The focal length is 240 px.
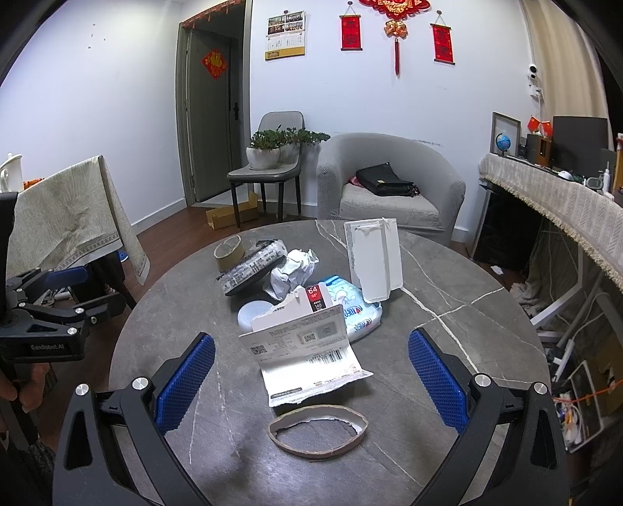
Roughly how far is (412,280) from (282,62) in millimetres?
1807

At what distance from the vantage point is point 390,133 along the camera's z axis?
1.347m

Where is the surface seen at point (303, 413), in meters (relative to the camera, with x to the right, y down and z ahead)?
(-0.005, 0.099, 0.134)

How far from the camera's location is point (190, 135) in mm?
1922

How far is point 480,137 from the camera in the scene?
3.694ft

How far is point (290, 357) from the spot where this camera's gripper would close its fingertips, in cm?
5.9

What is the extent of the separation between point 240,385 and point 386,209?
99.2 centimetres

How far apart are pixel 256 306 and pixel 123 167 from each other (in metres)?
2.059

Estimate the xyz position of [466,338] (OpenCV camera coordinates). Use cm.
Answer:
(15.5, 7.6, 19.4)

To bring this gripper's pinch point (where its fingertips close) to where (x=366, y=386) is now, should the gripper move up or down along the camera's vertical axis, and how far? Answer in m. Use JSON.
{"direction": "down", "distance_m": 0.059}

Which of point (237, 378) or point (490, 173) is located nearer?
point (237, 378)

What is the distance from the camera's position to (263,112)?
152.5 centimetres

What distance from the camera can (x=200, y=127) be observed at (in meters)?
2.011

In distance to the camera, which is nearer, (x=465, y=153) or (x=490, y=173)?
(x=490, y=173)

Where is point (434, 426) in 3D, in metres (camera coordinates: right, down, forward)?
(0.089, 0.118, 0.125)

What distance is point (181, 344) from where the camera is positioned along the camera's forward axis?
0.628 feet

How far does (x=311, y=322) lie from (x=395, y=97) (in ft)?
5.308

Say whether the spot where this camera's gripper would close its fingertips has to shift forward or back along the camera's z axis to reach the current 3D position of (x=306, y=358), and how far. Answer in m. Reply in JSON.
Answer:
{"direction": "forward", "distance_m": 0.047}

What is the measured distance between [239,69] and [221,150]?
43.74 inches

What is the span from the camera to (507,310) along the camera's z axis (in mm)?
219

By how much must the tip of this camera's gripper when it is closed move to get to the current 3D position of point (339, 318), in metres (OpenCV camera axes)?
(0.018, 0.002, 0.033)

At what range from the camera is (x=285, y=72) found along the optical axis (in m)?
1.315

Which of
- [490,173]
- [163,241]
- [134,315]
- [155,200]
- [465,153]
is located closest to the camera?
[134,315]

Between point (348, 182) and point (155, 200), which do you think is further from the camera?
point (155, 200)

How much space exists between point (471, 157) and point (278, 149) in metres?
1.293

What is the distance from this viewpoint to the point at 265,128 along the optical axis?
1502mm

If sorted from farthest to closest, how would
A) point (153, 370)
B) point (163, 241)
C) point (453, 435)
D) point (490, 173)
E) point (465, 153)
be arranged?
point (163, 241) > point (465, 153) > point (490, 173) > point (153, 370) > point (453, 435)
